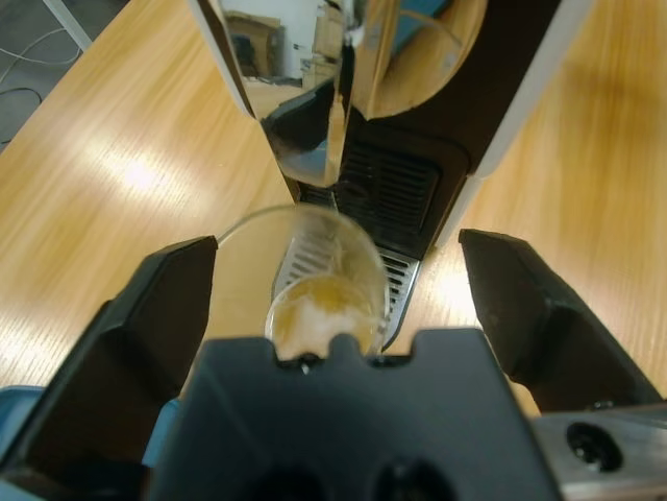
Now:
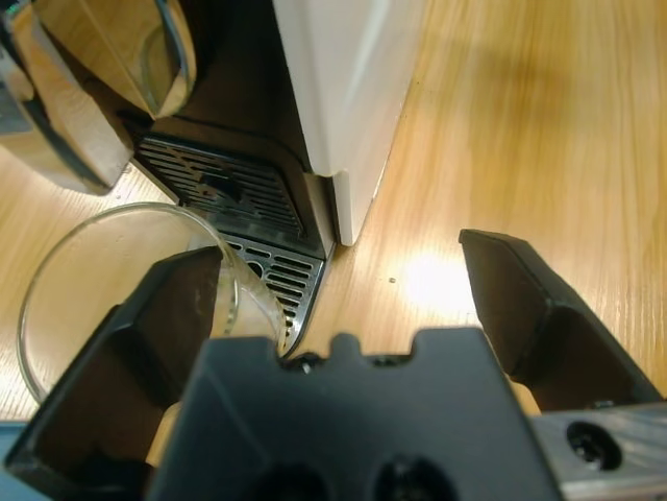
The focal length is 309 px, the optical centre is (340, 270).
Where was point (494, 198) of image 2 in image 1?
[584, 210]
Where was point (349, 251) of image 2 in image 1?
[437, 253]
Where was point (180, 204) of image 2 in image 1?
[301, 200]
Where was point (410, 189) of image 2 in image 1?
[497, 196]
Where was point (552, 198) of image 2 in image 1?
[643, 214]
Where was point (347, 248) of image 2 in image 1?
[436, 250]
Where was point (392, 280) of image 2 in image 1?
hidden
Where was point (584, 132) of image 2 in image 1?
out of view
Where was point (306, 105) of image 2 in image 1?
[513, 114]
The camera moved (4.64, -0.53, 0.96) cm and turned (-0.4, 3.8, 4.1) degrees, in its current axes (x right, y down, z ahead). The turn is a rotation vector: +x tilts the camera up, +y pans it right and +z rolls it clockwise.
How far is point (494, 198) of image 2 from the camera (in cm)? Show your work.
Match in image 1: (584, 210)
Lens distortion: small
Without the rotation = (584, 210) rotated by (0.4, -3.8, -4.1) degrees = (548, 195)
Shift in x = 548 - 494 = 54 px
Pixels from centre = 548 - 340 = 208 px
Depth = (focal length * move right - pixels from centre * move ahead) / shift = (309 * 4.64 - 208 * 0.96) / 54 = (1433.76 - 199.68) / 54 = 1234.08 / 54 = 22.9 cm
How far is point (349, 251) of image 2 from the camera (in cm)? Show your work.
Match in image 1: (437, 253)
Lens distortion: small
Without the rotation = (437, 253) rotated by (0.4, -3.8, -4.1) degrees = (413, 245)
Shift in x = 413 - 349 = 64 px
Pixels from centre = 413 - 340 = 73 px
Depth = (focal length * move right - pixels from centre * move ahead) / shift = (309 * 4.64 - 73 * 0.96) / 64 = (1433.76 - 70.08) / 64 = 1363.68 / 64 = 21.3 cm
